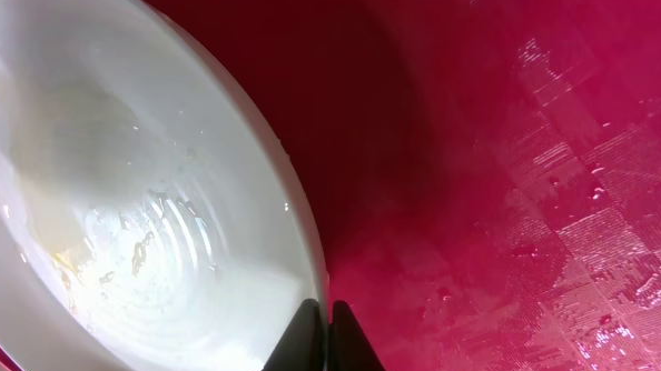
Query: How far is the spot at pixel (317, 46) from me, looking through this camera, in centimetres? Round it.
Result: Around 9 centimetres.
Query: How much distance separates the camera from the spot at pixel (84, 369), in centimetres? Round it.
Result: Around 17 centimetres.
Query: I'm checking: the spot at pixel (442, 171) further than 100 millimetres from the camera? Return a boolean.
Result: False
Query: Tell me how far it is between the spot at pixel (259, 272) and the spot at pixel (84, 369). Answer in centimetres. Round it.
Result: Around 13 centimetres.
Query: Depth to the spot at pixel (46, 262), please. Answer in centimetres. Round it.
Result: Around 17 centimetres.
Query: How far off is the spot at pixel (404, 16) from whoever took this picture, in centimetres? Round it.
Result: Around 8 centimetres.
